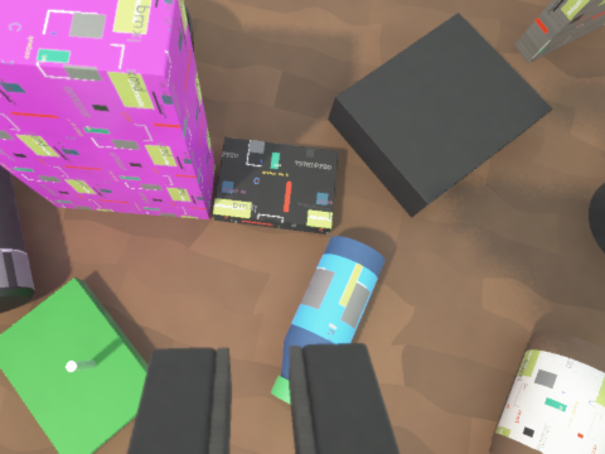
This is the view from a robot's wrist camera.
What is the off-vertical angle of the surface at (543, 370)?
Approximately 29°
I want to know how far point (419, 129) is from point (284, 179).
Approximately 11.0 cm
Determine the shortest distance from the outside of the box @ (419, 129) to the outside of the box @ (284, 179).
Approximately 1.9 cm
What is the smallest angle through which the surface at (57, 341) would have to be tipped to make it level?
Approximately 0°
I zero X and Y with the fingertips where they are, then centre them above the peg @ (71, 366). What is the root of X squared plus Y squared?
Approximately 11.4 cm
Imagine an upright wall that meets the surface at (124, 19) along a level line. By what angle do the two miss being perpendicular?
Approximately 0°
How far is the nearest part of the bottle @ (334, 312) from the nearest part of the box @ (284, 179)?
Approximately 0.7 cm
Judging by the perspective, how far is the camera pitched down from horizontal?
Approximately 74°
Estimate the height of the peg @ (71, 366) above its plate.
Approximately 4.1 cm
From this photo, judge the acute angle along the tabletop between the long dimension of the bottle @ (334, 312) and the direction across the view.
Approximately 65°
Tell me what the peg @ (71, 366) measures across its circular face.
Approximately 0.6 cm
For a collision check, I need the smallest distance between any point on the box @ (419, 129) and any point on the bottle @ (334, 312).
Approximately 5.1 cm
